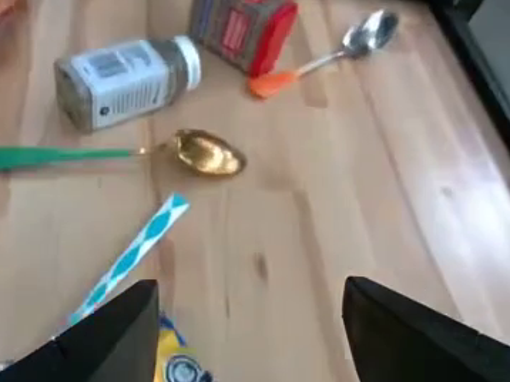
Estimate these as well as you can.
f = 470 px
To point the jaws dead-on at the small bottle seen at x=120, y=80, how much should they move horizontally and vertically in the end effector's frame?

8.2 cm to the left, then 3.6 cm up.

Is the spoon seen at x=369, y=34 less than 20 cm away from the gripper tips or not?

No.

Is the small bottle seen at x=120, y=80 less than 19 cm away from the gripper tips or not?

No.

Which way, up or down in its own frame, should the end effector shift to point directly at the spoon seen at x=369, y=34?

Up.

